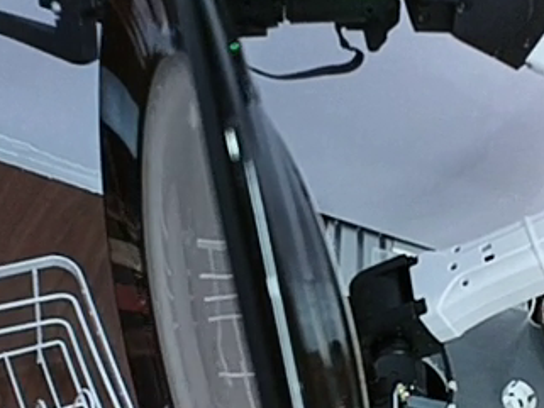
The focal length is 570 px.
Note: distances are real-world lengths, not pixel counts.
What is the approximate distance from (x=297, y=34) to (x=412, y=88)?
0.427 feet

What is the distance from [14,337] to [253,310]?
0.482 meters

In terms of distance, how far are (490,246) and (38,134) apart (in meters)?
0.534

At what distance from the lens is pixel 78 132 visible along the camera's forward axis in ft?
2.148

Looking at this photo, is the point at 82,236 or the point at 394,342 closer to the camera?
the point at 394,342

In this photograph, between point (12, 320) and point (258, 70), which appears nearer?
point (12, 320)

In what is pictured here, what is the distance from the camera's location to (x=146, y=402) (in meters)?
0.207

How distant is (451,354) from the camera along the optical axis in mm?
595

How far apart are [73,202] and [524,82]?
49.7 cm

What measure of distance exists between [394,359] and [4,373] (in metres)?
0.329

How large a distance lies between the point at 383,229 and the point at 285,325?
65.3cm

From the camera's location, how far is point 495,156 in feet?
1.988

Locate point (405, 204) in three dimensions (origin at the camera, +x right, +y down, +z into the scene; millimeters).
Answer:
(160, 0, 669)

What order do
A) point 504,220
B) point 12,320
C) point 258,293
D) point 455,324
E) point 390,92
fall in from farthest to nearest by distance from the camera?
point 504,220, point 390,92, point 12,320, point 455,324, point 258,293

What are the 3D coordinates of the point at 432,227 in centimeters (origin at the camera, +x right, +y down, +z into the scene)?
(20.0, 3.0, 68.9)

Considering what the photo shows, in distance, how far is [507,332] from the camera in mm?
640

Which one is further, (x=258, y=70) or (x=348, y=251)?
(x=348, y=251)

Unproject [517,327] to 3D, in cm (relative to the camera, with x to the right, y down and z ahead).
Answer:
(30.3, 15.5, 65.1)

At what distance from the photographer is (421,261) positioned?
1.468 feet

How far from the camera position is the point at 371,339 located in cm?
43.7

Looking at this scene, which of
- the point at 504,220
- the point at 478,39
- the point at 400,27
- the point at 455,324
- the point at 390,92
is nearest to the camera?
the point at 478,39

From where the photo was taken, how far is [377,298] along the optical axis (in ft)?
1.475

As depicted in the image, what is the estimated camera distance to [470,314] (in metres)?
0.414
